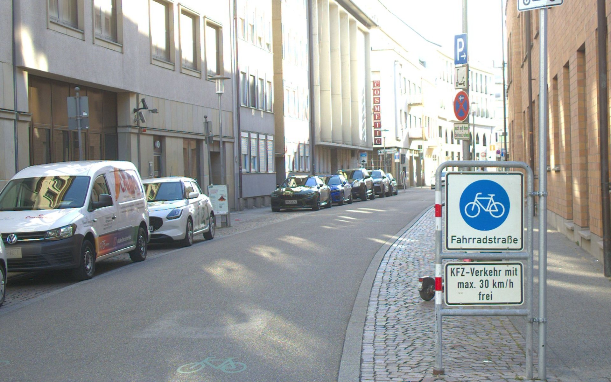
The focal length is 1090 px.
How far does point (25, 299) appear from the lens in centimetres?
1433

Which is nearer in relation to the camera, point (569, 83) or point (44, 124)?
point (569, 83)

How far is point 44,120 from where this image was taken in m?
25.7

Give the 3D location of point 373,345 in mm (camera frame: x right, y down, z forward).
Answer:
(633, 1431, 9917)

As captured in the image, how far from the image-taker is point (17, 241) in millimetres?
15596

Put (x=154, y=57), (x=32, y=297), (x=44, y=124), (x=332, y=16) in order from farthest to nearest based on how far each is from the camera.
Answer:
(x=332, y=16)
(x=154, y=57)
(x=44, y=124)
(x=32, y=297)

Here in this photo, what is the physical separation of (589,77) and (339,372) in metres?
12.3

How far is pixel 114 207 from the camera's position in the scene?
1710 cm

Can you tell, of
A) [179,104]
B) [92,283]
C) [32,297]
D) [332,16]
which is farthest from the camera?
[332,16]

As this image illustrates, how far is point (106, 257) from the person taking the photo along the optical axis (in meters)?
16.9

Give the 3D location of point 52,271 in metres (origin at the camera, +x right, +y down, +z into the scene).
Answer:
(-3.65, 1.22, 15.80)

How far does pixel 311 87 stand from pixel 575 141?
35.1 metres

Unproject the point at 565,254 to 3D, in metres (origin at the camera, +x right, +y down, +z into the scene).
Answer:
(4.47, 1.14, 18.55)

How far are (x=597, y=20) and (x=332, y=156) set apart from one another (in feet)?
151

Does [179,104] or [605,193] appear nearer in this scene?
[605,193]

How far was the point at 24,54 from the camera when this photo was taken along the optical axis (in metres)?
23.4

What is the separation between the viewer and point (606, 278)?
14725 mm

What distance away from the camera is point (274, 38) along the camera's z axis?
159 feet

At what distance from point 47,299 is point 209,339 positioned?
4.76m

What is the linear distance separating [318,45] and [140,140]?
28793mm

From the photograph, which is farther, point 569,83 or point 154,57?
point 154,57

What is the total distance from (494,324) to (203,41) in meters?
28.3

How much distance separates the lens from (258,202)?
45.2 meters
